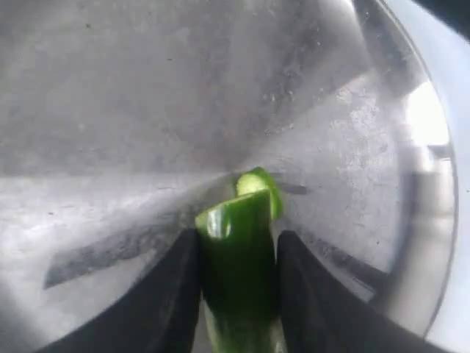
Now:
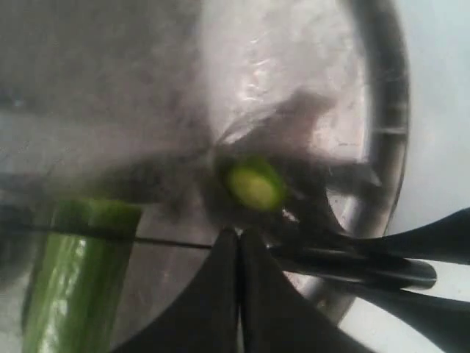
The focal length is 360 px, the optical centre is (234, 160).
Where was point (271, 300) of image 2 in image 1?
on the gripper
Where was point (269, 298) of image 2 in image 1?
on the gripper
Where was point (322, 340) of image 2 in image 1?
on the gripper
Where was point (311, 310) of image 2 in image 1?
on the gripper
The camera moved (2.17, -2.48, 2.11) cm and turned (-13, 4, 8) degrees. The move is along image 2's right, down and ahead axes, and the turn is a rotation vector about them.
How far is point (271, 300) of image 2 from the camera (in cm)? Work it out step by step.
Same point in image 1: it moves with the camera, so can't triangulate
Depth: about 7.7 cm
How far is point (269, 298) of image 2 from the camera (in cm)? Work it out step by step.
Same point in image 1: it moves with the camera, so can't triangulate
Depth: about 7.8 cm
